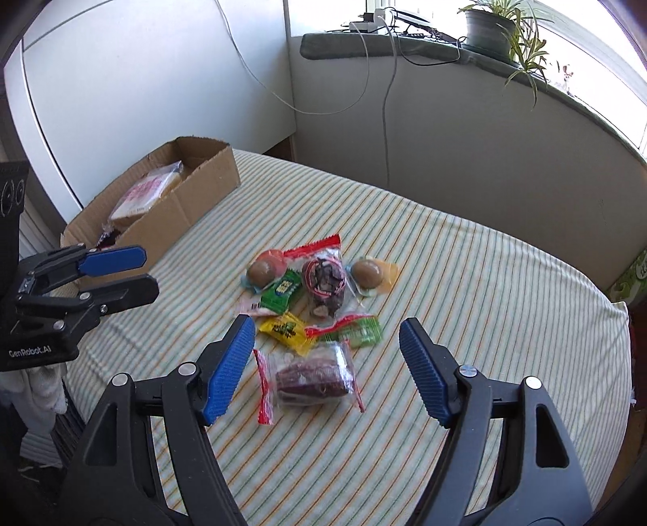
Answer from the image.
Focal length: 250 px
Question: Say the depth of the surface at <439, 228>. A rough figure will do. Reply in plain English.
Answer: The surface at <439, 228> has a depth from the camera of 0.25 metres.

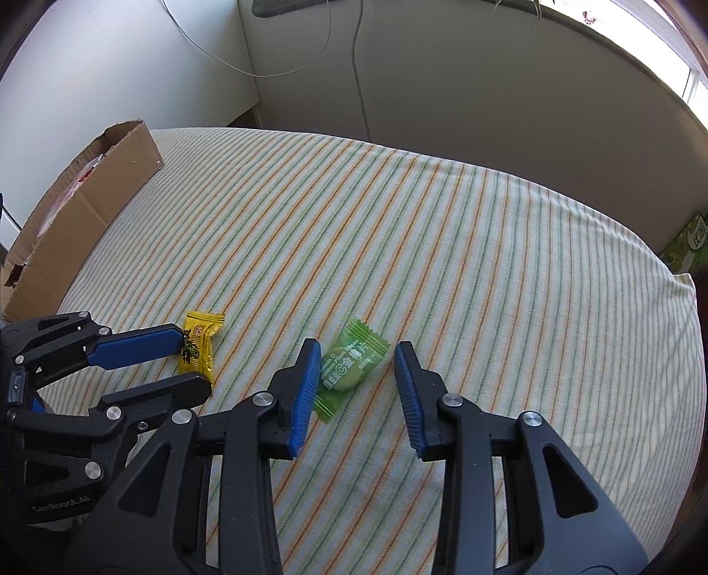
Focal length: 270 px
Question: Say the depth of the surface at <427, 262>. A rough figure will do. Reply in plain English.
Answer: The surface at <427, 262> has a depth from the camera of 0.15 metres.

